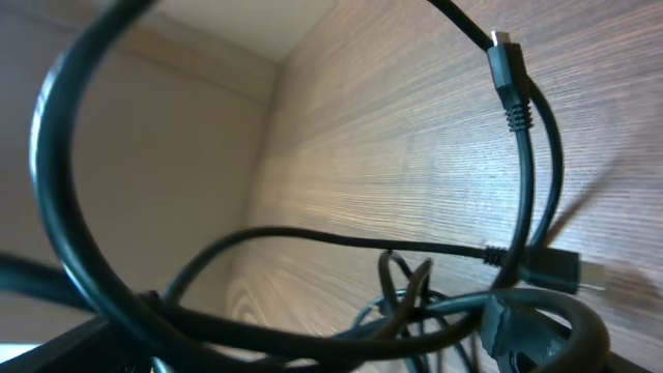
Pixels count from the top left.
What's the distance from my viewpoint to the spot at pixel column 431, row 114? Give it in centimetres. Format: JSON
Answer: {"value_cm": 31.3}
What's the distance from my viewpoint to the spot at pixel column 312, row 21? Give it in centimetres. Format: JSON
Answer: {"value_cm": 67.8}
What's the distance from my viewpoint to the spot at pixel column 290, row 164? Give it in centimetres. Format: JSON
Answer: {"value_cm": 64.0}
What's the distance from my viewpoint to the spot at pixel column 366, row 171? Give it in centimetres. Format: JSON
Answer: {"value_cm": 39.3}
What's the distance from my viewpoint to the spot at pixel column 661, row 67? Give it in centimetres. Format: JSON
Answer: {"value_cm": 16.8}
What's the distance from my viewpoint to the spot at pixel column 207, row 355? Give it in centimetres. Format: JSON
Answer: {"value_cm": 7.2}
